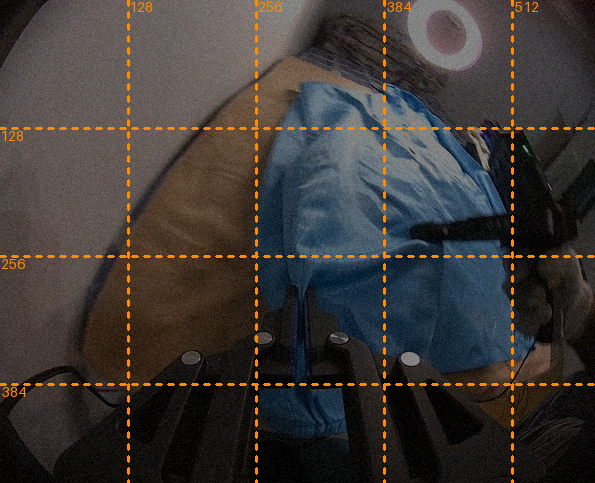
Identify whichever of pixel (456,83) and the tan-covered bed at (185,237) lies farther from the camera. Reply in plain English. Pixel (456,83).
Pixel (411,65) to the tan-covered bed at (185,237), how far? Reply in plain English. It's about 1.302 metres.
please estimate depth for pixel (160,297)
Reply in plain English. It's roughly 0.148 metres from the lens.
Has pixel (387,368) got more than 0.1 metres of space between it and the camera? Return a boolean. false
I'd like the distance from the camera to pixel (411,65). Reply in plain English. Around 0.834 metres.
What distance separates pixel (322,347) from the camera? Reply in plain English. Roughly 0.078 metres from the viewpoint.
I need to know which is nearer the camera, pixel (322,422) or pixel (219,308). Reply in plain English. Should be pixel (322,422).
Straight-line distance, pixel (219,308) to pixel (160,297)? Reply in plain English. Estimated: 0.048 metres.
